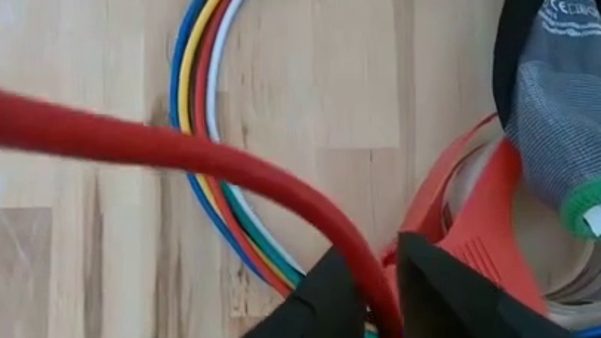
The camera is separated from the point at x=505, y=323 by 0.063 metres.
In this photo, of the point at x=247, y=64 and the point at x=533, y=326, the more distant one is the point at x=247, y=64.
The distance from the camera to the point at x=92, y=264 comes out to 0.241 metres.
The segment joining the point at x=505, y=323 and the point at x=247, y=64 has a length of 0.212 metres.
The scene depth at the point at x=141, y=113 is 0.251 metres.
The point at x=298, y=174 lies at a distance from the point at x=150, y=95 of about 0.086 metres.
